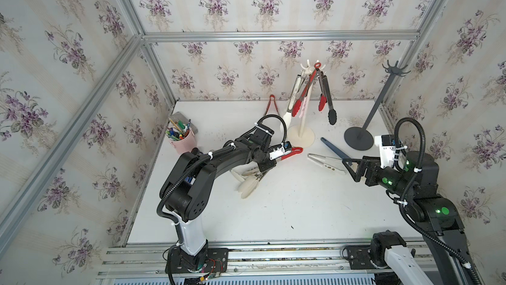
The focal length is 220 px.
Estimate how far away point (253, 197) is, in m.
0.894
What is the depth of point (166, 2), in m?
0.879
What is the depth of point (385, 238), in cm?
66.8
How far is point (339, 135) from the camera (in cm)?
109.3
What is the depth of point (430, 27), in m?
0.927
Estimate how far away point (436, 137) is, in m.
0.922
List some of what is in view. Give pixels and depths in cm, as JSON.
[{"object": "dark grey utensil rack stand", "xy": [353, 136], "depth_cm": 110.4}, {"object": "coloured pens in bucket", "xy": [178, 130], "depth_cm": 97.8}, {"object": "aluminium base rail", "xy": [318, 266], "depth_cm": 73.9}]
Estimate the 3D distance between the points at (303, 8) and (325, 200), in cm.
78.3
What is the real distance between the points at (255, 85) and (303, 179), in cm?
55.6
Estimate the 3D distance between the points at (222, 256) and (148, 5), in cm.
97.4
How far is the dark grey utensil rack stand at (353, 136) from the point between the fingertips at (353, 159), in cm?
43.0
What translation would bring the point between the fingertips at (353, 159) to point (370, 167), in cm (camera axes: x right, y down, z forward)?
1.0, 0.3, -10.2
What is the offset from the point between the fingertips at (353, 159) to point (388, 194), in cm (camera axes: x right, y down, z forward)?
5.8, 7.7, -10.1
